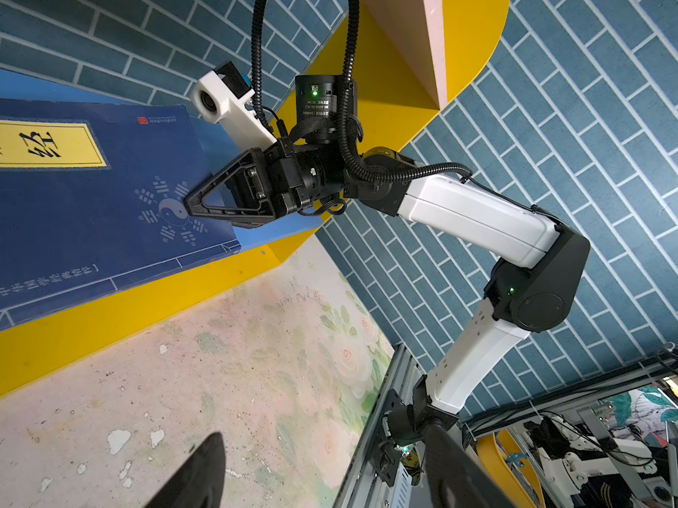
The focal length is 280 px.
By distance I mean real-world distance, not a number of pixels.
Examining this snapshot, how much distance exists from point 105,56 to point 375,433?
767mm

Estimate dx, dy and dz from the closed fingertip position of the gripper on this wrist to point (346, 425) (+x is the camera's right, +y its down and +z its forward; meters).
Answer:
(0.018, 0.235, 0.409)

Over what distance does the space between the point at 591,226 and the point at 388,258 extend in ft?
1.47

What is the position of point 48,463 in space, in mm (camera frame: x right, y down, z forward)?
(-247, 165, 216)

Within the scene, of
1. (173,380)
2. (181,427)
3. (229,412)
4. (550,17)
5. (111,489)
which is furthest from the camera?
(550,17)

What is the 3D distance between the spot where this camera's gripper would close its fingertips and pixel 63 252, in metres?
0.19

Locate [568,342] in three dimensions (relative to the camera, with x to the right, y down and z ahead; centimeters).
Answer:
(55.9, 20.5, 71.2)

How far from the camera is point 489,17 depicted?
409 millimetres

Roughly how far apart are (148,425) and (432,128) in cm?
77.0

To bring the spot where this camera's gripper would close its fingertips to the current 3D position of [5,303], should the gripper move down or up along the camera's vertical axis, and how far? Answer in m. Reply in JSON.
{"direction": "up", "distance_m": 0.035}

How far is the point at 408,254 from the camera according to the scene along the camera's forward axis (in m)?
0.81

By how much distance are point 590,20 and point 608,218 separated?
0.36 m

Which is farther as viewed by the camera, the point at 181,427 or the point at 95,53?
the point at 95,53

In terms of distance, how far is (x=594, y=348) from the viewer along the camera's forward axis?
694mm

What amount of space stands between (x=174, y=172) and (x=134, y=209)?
0.147 ft

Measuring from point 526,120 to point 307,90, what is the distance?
584 millimetres

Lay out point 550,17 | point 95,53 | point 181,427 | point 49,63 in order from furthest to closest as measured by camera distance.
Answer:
point 550,17, point 95,53, point 49,63, point 181,427

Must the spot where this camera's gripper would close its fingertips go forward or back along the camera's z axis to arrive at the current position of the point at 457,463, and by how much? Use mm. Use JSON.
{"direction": "back", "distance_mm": 18}

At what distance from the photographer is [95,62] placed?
18.03 inches

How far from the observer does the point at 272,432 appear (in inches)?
15.09

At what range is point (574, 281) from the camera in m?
0.32

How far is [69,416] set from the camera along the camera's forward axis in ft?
0.79

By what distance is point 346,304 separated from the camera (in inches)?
29.33

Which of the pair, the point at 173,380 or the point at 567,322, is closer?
the point at 173,380

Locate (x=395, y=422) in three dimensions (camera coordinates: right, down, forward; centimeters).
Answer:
(10.4, 29.5, 51.7)

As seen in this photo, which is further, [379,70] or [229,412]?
[379,70]

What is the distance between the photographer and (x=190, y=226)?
0.23 meters
